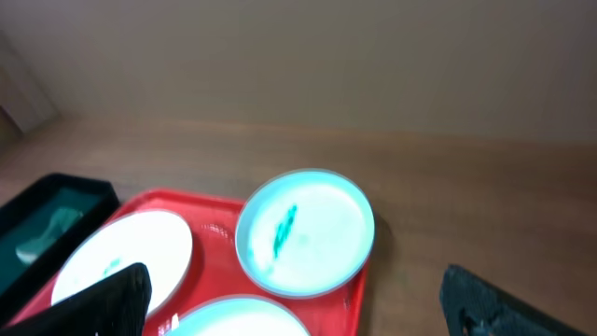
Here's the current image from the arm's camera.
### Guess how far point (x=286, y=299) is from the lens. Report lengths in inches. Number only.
13.9

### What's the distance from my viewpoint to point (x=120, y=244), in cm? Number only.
45.2

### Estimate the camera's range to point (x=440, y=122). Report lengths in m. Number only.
0.542

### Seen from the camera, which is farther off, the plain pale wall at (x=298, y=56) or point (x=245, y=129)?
point (x=245, y=129)

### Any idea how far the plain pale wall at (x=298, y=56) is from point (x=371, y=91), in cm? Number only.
14.6

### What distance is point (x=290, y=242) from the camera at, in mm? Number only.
403

